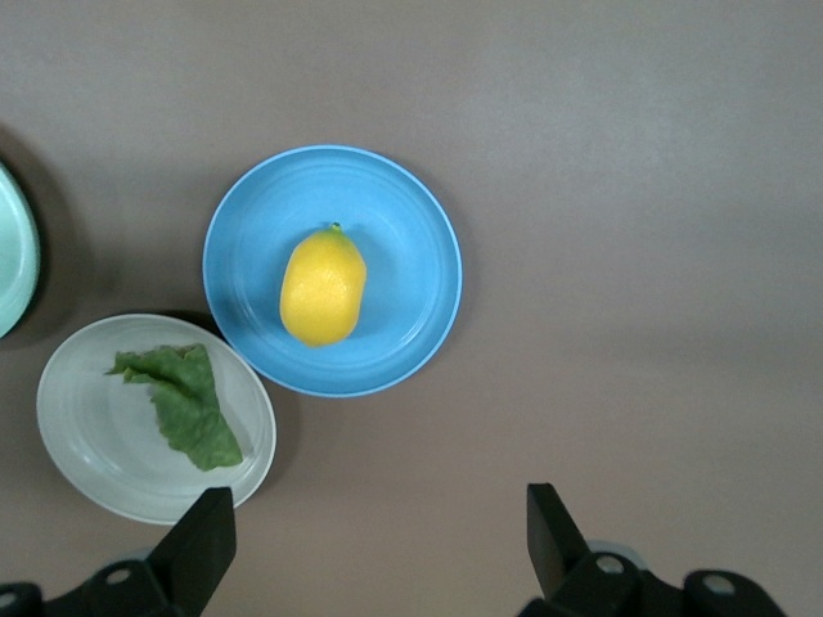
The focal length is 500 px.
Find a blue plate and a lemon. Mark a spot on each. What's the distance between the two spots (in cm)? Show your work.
Blue plate: pixel (306, 189), depth ~ 38.0 cm
Lemon: pixel (324, 282), depth ~ 34.4 cm
Offset across the image ~ 7.6 cm
Depth offset = 38.0 - 34.4 = 3.6 cm
Straight-line distance = sqrt(offset across the image**2 + depth offset**2) = sqrt(7.6**2 + 3.6**2) = 8.4 cm
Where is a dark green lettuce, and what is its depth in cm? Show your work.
Location: (196, 429)
Edge pixels: (152, 350), (190, 460)
Size in the image = sqrt((190 - 152)**2 + (460 - 350)**2) = 116 px
Physical size ~ 10.2 cm
Depth = focal length * physical size / size in the image = 500 * 10.2 / 116 = 44.0 cm
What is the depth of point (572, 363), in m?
0.43
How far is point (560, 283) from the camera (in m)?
0.41
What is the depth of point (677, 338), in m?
0.42
